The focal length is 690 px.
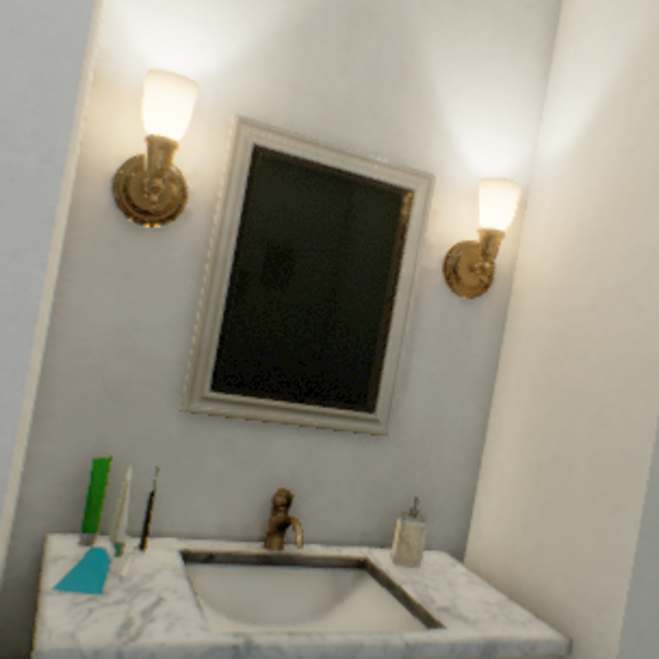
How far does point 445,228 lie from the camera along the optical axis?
173 cm

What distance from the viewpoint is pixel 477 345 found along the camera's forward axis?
1.78 metres

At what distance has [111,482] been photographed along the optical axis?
58.8 inches

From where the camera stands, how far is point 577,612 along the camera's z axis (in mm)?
1373

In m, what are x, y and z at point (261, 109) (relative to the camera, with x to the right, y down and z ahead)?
(-0.14, -0.48, 1.57)

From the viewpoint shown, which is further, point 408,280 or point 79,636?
point 408,280

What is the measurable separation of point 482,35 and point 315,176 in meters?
0.59

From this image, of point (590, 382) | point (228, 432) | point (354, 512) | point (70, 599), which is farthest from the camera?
point (354, 512)

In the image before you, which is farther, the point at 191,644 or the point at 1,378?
the point at 191,644

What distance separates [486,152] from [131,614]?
1320 millimetres

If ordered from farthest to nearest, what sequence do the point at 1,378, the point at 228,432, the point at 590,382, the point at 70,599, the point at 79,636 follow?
the point at 228,432 > the point at 590,382 > the point at 70,599 > the point at 79,636 > the point at 1,378

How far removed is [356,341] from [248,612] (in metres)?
0.65

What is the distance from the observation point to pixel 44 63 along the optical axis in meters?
0.91

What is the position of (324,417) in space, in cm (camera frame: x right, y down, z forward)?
(-1, 21, 163)

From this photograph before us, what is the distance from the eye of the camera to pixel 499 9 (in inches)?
69.1

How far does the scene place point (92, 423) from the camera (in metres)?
1.48

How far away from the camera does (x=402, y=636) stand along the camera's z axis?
3.89 feet

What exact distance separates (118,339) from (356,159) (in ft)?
2.19

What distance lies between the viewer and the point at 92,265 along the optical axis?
4.81ft

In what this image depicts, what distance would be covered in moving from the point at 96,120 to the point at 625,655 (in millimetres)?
1481

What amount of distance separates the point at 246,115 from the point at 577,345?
89 cm

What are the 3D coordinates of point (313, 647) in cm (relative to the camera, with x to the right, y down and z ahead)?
(-2, 51, 111)
